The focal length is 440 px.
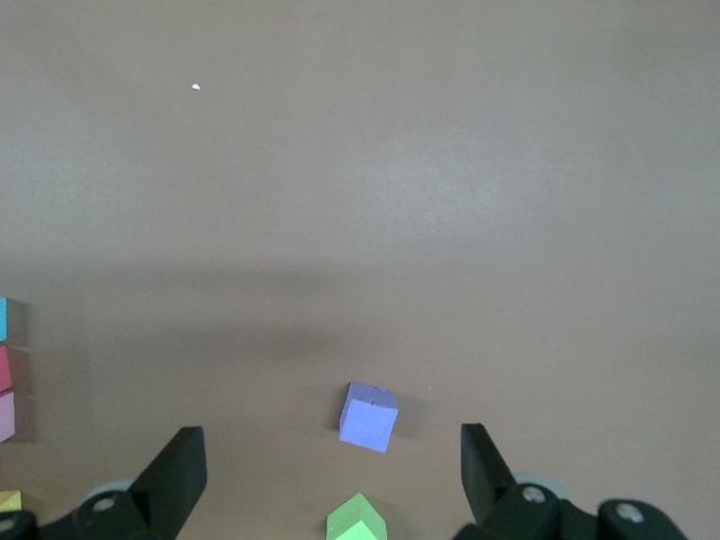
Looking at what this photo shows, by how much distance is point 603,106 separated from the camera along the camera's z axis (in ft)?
1.83

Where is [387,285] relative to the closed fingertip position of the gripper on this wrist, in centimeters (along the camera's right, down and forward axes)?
(4.4, -4.2, 42.1)

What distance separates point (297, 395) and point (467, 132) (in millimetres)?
420

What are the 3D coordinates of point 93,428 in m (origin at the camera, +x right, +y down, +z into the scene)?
(-0.378, 0.220, 0.606)

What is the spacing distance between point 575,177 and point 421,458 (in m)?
0.44

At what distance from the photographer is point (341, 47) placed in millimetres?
549

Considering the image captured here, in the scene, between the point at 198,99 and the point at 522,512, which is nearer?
the point at 522,512

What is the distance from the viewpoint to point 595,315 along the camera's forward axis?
58.9cm

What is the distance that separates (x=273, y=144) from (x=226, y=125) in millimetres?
65

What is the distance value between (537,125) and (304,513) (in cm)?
62.3

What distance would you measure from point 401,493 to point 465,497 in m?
0.09

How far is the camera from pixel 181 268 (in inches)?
22.89

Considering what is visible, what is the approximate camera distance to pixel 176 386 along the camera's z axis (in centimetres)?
59.9

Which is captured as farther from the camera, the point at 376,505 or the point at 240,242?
the point at 376,505

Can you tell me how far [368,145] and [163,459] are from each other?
495 mm

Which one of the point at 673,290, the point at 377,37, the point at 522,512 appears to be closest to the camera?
the point at 522,512

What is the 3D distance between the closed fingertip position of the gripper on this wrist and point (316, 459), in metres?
0.50

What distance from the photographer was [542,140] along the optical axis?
0.56 metres

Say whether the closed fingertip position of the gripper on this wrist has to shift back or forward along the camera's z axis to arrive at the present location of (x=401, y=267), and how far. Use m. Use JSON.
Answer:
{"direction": "forward", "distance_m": 0.418}

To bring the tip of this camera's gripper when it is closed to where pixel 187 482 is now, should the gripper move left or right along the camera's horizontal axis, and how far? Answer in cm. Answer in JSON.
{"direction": "left", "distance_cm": 4.3}

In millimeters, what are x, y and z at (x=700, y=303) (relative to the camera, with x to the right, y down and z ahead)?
(460, 43, 587)

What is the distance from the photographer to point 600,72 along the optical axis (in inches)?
21.75

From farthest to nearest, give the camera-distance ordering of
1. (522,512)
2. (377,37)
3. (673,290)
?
(673,290) > (377,37) > (522,512)

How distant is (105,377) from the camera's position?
1.961ft

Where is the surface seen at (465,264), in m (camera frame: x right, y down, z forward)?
(0.137, -0.009, 0.581)

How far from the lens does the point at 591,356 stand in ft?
1.96
